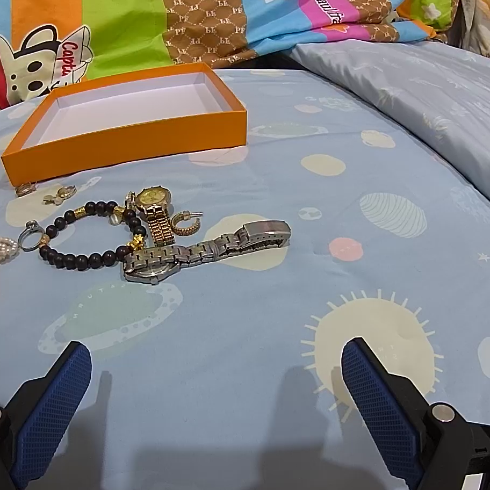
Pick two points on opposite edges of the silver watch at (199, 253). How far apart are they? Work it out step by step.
Actual span ≈ 9.2 cm
Edges: (123, 272), (290, 231)
Span in pixels = √((290 - 123)² + (272 - 231)²) = 172 px
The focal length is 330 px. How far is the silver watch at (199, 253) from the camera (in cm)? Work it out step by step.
Distance = focal length · actual span / span in pixels = 330 · 9.2 / 172 = 17.7 cm
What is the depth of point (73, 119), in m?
0.344
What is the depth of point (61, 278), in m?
0.173
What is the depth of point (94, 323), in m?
0.151
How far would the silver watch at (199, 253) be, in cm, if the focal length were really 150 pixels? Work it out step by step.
Distance = focal length · actual span / span in pixels = 150 · 9.2 / 172 = 8.0 cm
